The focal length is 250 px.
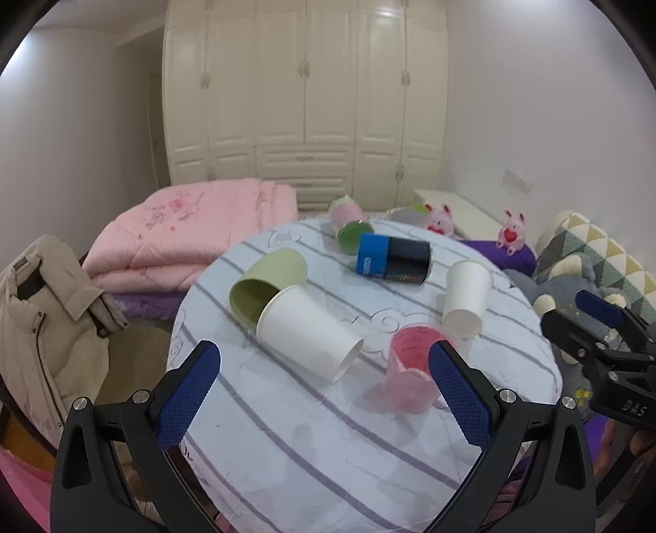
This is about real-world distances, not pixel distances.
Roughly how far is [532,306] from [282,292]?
814 millimetres

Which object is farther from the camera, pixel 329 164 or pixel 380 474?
pixel 329 164

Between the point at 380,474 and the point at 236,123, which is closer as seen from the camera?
the point at 380,474

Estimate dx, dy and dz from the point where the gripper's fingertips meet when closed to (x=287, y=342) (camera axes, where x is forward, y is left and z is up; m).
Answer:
(0.092, 0.032, -0.031)

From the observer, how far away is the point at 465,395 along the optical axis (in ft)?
0.234

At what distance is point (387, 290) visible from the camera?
35.6cm

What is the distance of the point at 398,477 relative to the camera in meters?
0.146

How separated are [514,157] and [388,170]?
108.0cm

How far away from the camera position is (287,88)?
1.531 meters

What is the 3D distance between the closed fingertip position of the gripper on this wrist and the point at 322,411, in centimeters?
11.9

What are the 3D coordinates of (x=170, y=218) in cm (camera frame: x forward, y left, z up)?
(94.2, 66.1, 22.3)

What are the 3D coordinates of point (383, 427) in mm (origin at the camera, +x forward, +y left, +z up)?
(189, -54, -140)

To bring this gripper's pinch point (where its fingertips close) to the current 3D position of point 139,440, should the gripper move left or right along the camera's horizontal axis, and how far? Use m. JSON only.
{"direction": "left", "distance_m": 0.048}

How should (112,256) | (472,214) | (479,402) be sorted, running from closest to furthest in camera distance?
1. (479,402)
2. (112,256)
3. (472,214)

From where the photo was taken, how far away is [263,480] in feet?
0.471

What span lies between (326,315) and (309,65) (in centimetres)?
197.4

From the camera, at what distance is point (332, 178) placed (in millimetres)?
1965

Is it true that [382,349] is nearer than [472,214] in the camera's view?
Yes

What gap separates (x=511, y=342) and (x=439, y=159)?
208.0cm

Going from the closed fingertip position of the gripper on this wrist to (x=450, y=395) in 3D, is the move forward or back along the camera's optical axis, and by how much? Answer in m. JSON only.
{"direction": "back", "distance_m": 0.048}

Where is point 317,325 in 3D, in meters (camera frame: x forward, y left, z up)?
(0.225, 0.005, -0.051)

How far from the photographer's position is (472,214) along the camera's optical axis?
135.1 centimetres

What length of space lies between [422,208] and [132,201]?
10.278 feet

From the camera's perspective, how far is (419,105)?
1.625 meters

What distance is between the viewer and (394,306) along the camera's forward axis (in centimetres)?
32.8

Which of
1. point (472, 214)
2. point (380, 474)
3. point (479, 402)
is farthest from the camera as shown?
point (472, 214)

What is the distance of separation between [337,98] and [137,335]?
192.1 centimetres
